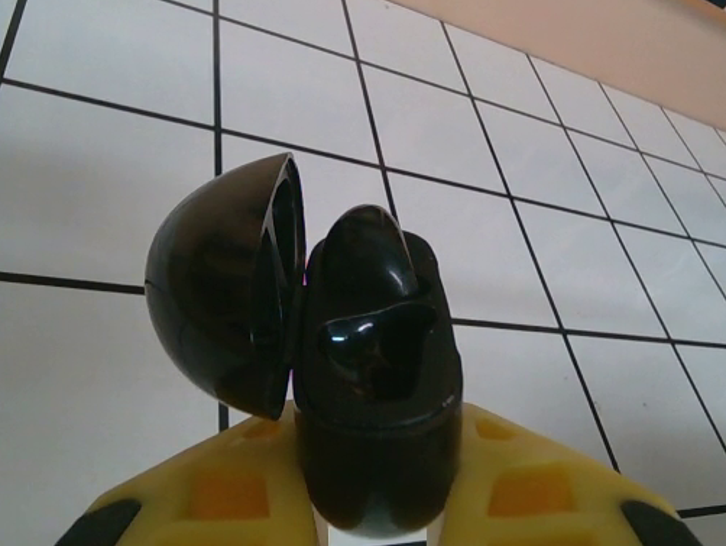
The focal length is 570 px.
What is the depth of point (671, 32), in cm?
55.4
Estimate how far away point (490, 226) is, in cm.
35.7
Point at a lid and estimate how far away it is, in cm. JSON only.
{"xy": [226, 257], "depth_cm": 6.5}
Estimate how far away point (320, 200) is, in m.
0.30
